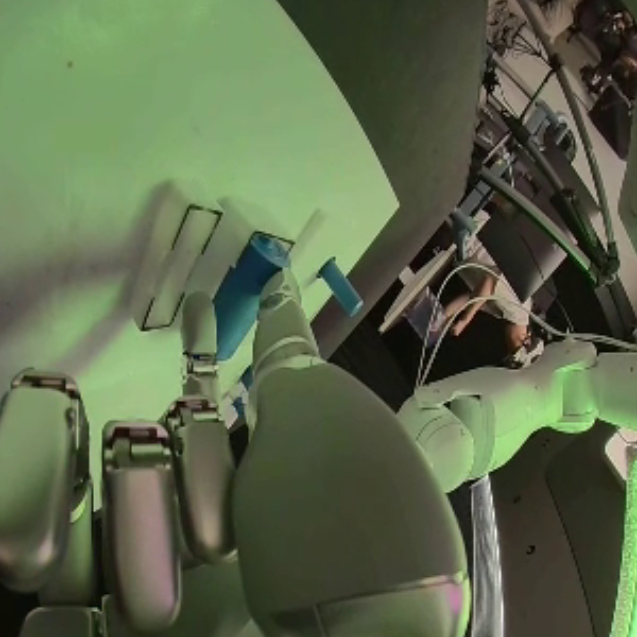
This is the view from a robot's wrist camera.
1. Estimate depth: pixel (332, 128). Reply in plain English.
The camera sees pixel (332, 128) at a depth of 15.0 cm.
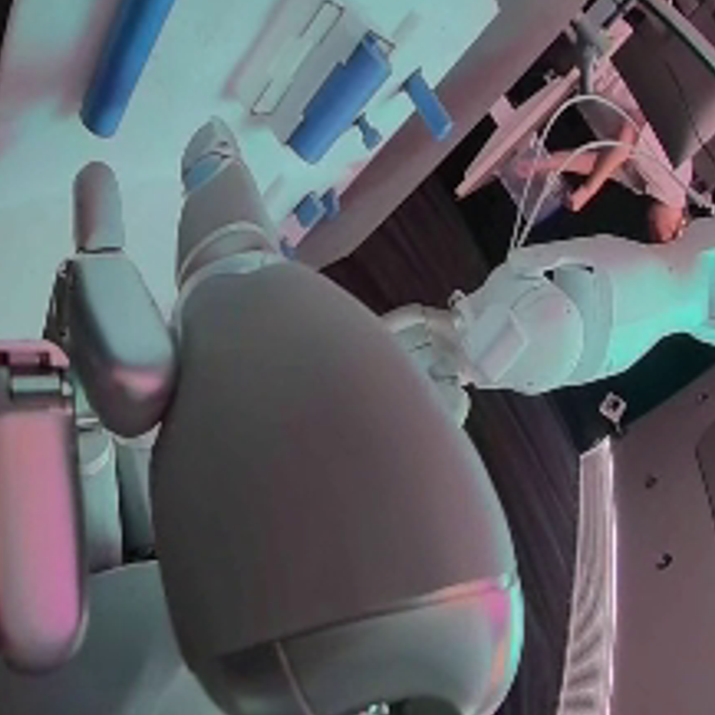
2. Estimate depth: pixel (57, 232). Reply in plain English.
The camera sees pixel (57, 232) at a depth of 16.2 cm.
